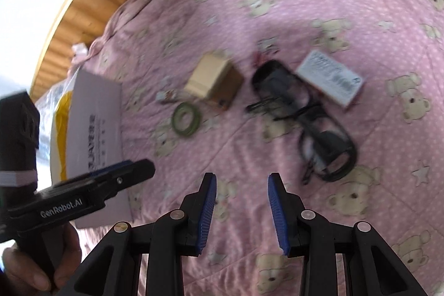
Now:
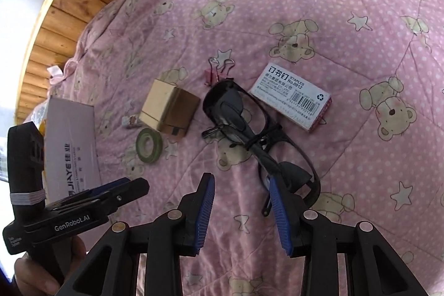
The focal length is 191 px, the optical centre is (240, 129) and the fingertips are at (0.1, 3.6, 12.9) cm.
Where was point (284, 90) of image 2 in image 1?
[325, 72]
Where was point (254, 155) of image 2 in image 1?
[299, 126]
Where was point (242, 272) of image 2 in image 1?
[273, 246]
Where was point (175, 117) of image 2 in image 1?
[222, 90]
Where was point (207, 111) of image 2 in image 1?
[254, 87]
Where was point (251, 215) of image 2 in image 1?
[291, 184]
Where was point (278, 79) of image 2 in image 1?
[320, 63]
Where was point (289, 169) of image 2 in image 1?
[332, 137]
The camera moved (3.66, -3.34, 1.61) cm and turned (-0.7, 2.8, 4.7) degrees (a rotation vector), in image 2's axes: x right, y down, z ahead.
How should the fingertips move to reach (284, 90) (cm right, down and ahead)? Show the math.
Match in image 1: (325, 72)
Lens distortion: too large to triangulate
Depth ≈ 16.8 cm
Right of the camera ≈ 4.0 cm
Down from the camera ≈ -3.6 cm
Offset = (right, down, depth) - fingertips = (4.0, -3.6, 16.8) - (0.1, 3.6, 12.9) = (3.9, -7.2, 3.9) cm
If I closed now, would that point be between the fingertips? no
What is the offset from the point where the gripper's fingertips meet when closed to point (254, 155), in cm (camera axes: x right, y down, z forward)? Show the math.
Match in image 1: (299, 126)
Lens distortion: small
Corrected for the turn = (299, 126) rotated by (0.7, -2.8, -4.7) degrees = (288, 119)
Shift in y = 119 - 155 = -36 px
Pixels from centre = 119 - 129 = -10 px
Depth = (focal length * move down - pixels from centre * move ahead) / shift = (191 * (-3.34) - (-10) * 1.61) / (-36) = (-637.94 - (-16.1)) / (-36) = -621.84 / (-36) = 17.3 cm
Right of the camera = (x - centre x) * depth / focal length = (254 - 240) * 17.3 / 191 = 1.3 cm
Down from the camera = (y - centre y) * depth / focal length = (155 - 129) * 17.3 / 191 = 2.4 cm
Offset = (right, down, depth) - fingertips = (1.3, 2.4, 17.3) - (0.1, 3.6, 12.9) = (1.2, -1.2, 4.4) cm
If I closed now, would that point be between the fingertips? no
